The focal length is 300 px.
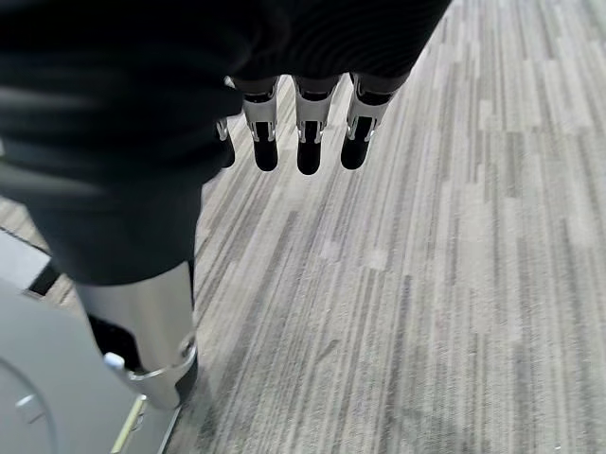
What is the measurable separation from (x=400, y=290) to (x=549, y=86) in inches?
29.31

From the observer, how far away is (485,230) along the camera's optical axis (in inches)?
24.34

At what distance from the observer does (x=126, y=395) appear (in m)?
0.41

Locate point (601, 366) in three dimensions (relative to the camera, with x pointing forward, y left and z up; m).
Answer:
(0.448, -0.479, -0.191)

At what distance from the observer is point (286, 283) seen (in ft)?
2.13

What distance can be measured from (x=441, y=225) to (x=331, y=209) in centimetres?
24.5

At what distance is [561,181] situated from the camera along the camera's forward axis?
2.104 feet

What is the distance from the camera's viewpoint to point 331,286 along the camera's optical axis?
0.62 metres

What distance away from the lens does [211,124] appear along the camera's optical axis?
0.213 feet

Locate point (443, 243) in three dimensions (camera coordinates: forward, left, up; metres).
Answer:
(0.622, -0.322, -0.004)

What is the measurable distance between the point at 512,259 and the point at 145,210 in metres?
0.69

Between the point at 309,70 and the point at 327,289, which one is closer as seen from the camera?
the point at 309,70

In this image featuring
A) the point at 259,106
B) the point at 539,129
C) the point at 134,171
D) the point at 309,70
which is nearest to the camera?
the point at 134,171

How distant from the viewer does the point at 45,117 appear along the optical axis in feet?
0.15

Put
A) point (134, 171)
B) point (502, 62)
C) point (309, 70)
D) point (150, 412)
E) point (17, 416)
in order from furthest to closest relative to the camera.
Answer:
point (502, 62), point (150, 412), point (17, 416), point (309, 70), point (134, 171)

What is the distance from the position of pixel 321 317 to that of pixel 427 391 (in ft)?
0.69

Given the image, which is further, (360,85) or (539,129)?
(539,129)

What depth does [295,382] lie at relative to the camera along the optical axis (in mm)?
533

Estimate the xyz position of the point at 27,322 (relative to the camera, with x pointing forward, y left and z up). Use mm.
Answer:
(294, 255, -79)

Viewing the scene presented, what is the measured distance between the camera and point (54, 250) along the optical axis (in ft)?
0.21

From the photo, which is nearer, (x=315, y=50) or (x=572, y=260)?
(x=315, y=50)

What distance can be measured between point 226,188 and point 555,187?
0.79 meters

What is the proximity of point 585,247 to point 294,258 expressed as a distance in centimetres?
55.3
